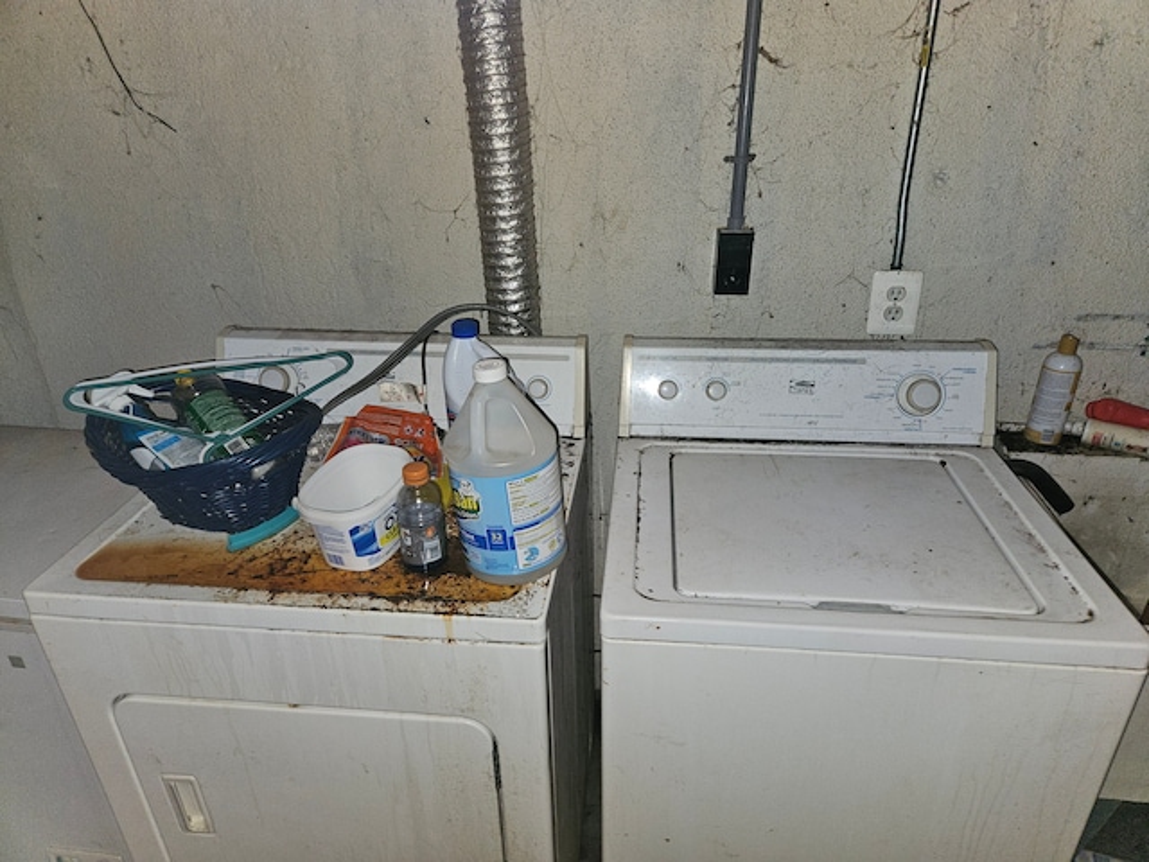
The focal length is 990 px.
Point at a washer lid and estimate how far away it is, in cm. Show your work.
Location: (846, 532)
Endpoints: (645, 510), (1058, 564)
Span in pixels = √((1058 − 645)² + (564 − 510)²) = 417 px
Actual span ≈ 58.2 cm
Distance = focal length × actual span / span in pixels = 990 × 58.2 / 417 = 138.2 cm
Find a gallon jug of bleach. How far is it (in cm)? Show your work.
Location: (505, 480)
Endpoints: (489, 360), (519, 582)
Span in pixels = √((519 − 489)² + (582 − 360)²) = 224 px
Actual span ≈ 29.1 cm
Distance = focal length × actual span / span in pixels = 990 × 29.1 / 224 = 128.6 cm
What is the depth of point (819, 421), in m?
1.641
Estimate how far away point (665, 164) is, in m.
1.744
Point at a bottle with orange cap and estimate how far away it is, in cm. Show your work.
Location: (421, 521)
Endpoints: (415, 462), (426, 573)
Span in pixels = √((426 − 415)² + (573 − 462)²) = 112 px
Actual span ≈ 14.9 cm
Distance = focal length × actual span / span in pixels = 990 × 14.9 / 112 = 131.7 cm
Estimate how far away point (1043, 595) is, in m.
1.268
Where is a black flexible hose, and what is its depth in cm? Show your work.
Location: (415, 343)
Endpoints: (324, 408), (496, 306)
Span in pixels = √((496 − 324)² + (408 − 306)²) = 200 px
Actual span ≈ 33.6 cm
Distance = focal length × actual span / span in pixels = 990 × 33.6 / 200 = 166.3 cm
